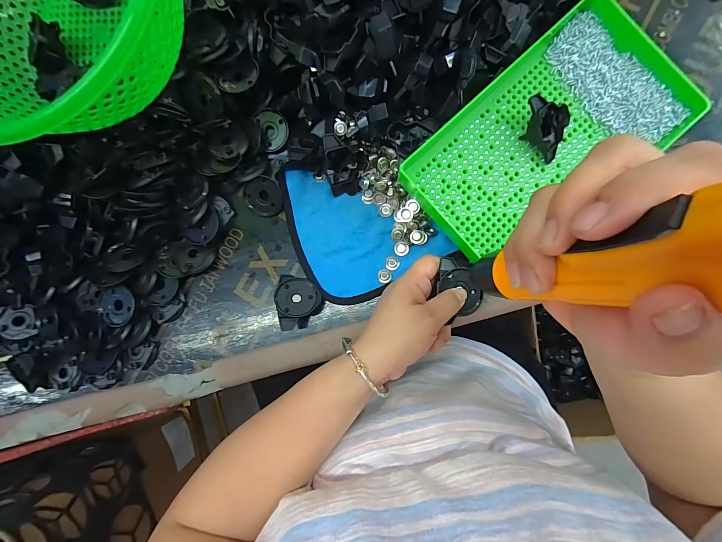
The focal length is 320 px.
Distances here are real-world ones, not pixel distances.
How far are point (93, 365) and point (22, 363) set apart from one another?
72 millimetres

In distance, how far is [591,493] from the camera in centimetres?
21.7

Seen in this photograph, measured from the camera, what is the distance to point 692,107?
287 millimetres

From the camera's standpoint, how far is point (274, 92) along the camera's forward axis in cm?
34.4

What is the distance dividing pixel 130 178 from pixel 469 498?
0.395m

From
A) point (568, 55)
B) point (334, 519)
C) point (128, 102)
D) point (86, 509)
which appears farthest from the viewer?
point (86, 509)

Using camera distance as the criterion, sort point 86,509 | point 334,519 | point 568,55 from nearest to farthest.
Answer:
point 334,519 → point 568,55 → point 86,509

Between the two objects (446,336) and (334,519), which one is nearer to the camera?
(334,519)

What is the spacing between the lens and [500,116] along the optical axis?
30.9 centimetres

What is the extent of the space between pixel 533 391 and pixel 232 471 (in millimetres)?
335

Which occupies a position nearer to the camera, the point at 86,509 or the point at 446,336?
the point at 446,336

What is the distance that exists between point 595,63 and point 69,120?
17.34 inches

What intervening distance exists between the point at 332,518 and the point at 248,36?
41.1 cm

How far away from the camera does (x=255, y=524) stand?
24.7cm

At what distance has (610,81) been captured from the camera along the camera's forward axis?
0.983 feet

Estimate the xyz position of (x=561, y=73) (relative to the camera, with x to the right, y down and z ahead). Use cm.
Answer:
(19.1, -18.8, 30.7)

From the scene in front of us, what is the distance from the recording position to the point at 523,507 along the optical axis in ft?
0.666

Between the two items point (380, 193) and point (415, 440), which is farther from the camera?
point (380, 193)

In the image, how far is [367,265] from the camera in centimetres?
33.6

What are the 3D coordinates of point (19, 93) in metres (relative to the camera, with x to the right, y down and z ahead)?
(-0.313, -0.162, 0.295)

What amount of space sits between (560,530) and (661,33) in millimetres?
460

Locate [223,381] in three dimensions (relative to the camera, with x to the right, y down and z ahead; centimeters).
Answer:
(-14.2, 11.5, 33.5)

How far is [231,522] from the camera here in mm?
249
